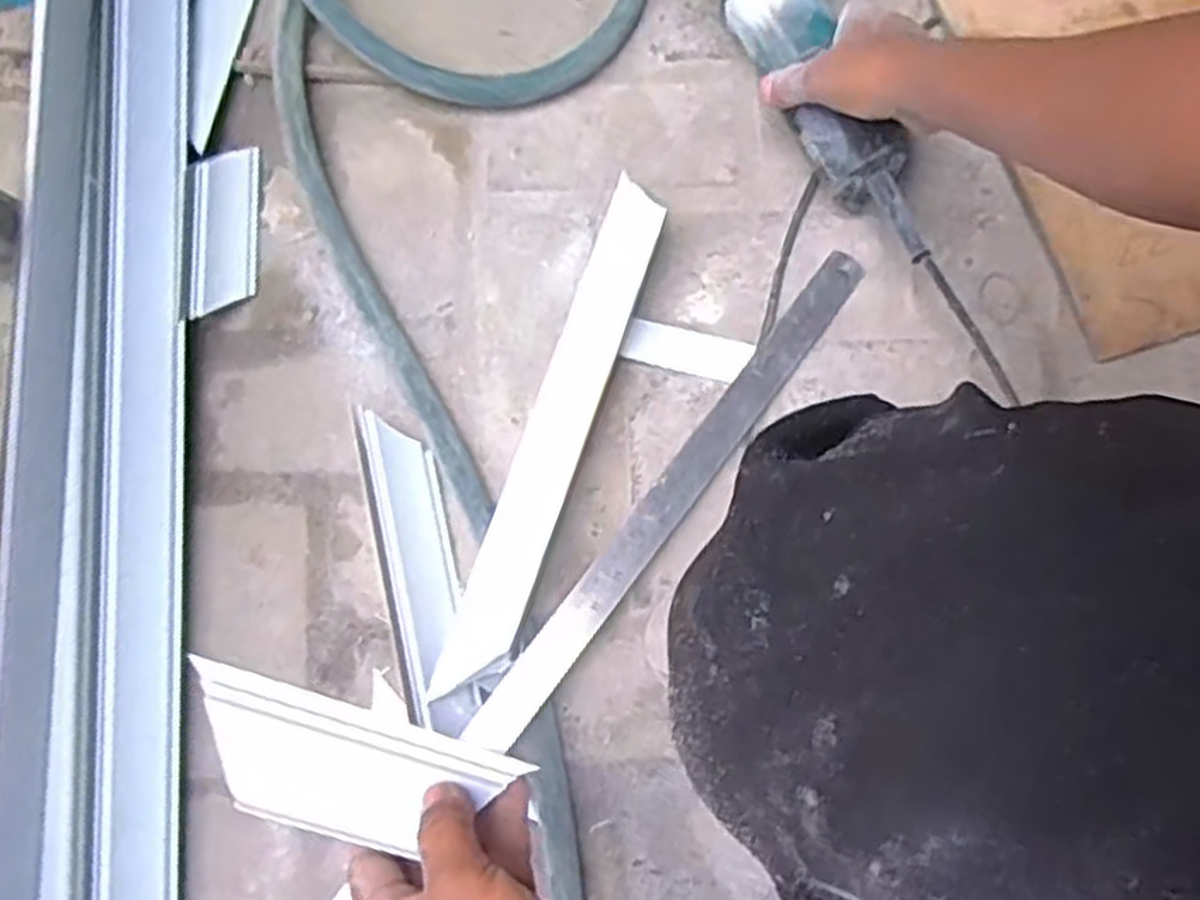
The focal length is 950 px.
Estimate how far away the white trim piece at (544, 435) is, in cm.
69.5
